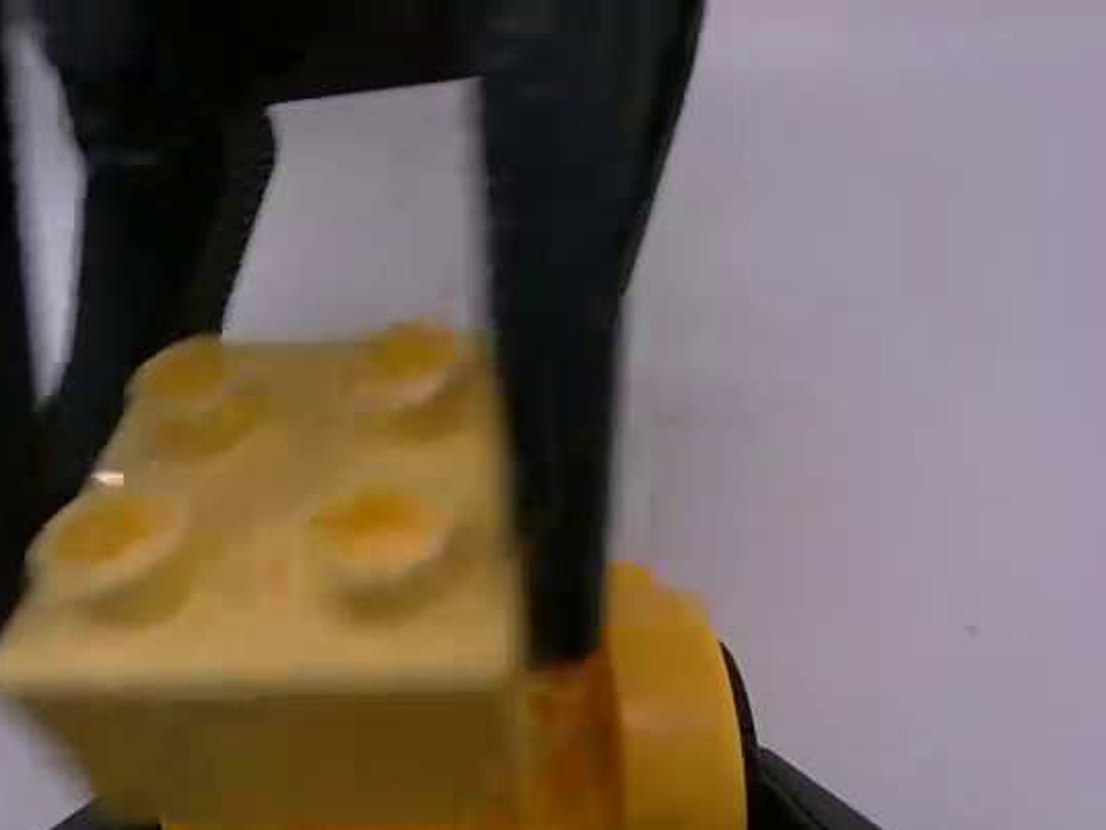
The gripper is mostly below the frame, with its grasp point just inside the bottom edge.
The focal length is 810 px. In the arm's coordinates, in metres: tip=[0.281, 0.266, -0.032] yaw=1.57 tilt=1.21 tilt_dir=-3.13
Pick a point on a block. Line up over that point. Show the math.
Block: pixel (268, 623)
Where the gripper would land: (461, 799)
Error right in the image ≈ -0.009 m
Error up in the image ≈ -0.011 m, ignoring height (the point only appears above the landing spot because of the viewpoint)
Image right, in the arm's axes = (cos(yaw), sin(yaw)) = (cos(1.57), sin(1.57)) = (0.001, 1.000)
Image up, in the arm's axes = (-sin(yaw), cos(yaw)) = (-1.000, 0.001)
Move = error right · image right + error up · image up = -0.009 · (0.001, 1.000) + (-0.011) · (-1.000, 0.001) = (0.011, -0.009) m
Goal = tip + move = (0.281, 0.266) + (0.011, -0.009) = (0.292, 0.257) m
Distance to move = √(0.011² + (-0.009)²) = 0.014 m
Lined up before the move (within 0.02 m)? 0.014 < 0.02, so yes
